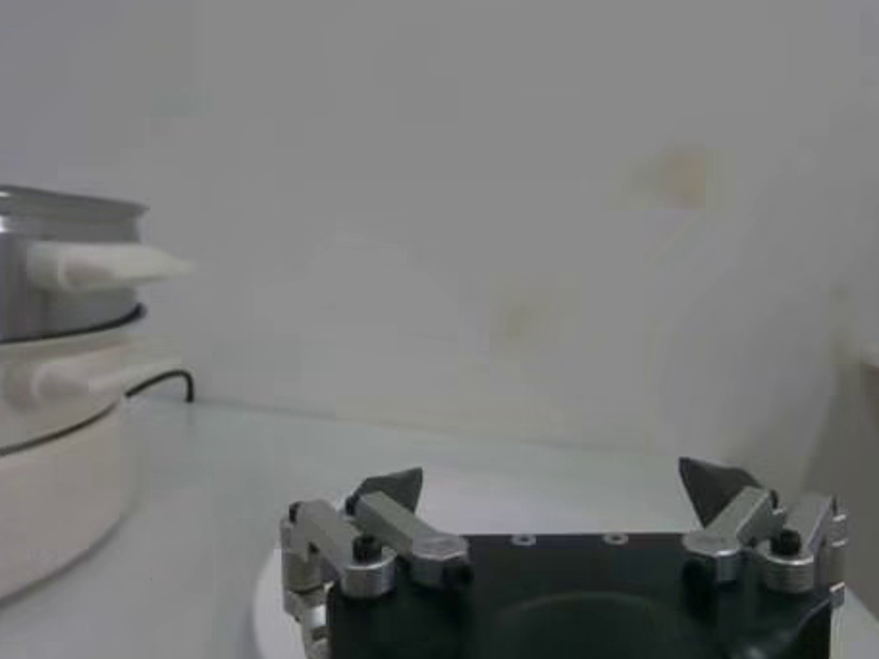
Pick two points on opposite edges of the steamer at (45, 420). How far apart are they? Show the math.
Physical size ~ 21.8 cm
Edge pixels: (45, 191), (45, 579)
Apparent size = 579 - 191 = 388 px
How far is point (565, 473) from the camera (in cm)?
65.5
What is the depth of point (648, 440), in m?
0.75
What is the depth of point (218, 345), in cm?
70.0
